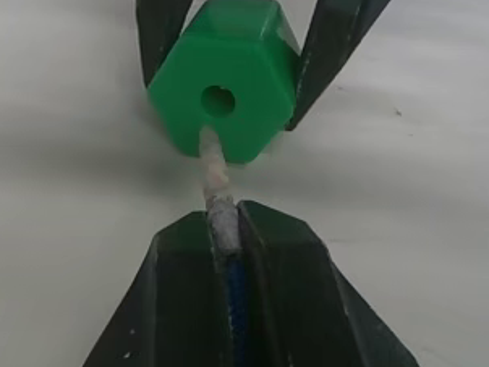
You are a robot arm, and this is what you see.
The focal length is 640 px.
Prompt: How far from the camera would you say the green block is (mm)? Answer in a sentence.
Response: The distance between the lens and the green block is 132 millimeters.

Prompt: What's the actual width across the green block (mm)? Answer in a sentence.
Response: A grasp on the green block requires a jaw opening of about 29 millimeters.

